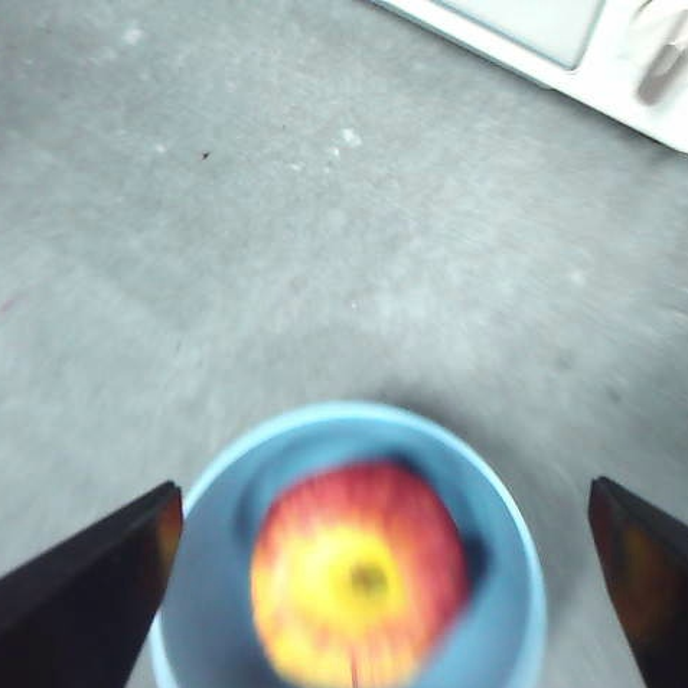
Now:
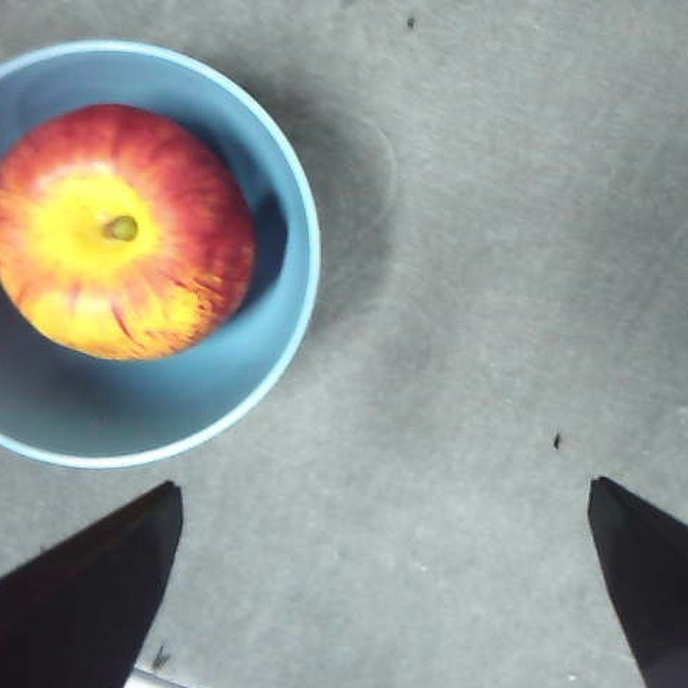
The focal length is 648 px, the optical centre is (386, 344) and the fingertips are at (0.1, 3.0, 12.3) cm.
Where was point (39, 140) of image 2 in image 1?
[294, 505]
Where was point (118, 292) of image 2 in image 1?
[360, 641]
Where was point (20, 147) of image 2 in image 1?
[276, 510]
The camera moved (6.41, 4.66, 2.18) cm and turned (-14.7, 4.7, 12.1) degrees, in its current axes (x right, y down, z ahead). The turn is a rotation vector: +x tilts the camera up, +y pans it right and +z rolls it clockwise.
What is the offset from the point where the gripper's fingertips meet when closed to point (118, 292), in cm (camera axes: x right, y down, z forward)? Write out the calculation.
In image 1: (360, 641)
Lens distortion: small
With the camera's turn undone = (360, 641) rotated by (14.7, -4.7, -12.1) degrees = (352, 463)
Parallax in x = 352 - 118 = 234 px
Pixels from centre = 352 - 386 = -34 px
Depth = (focal length * move right - pixels from centre * move ahead) / parallax = (648 * 6.41 - (-34) * 2.18) / 234 = (4153.68 - (-74.12)) / 234 = 4227.8 / 234 = 18.1 cm
Right of the camera = (x - centre x) * depth / focal length = (118 - 386) * 18.1 / 648 = -7.5 cm
Down from the camera = (y - centre y) * depth / focal length = (292 - 344) * 18.1 / 648 = -1.5 cm
Offset = (right, down, depth) - fingertips = (-7.5, -1.5, 18.1) - (0.1, 3.0, 12.3) = (-7.6, -4.5, 5.8) cm
Between the fingers? no
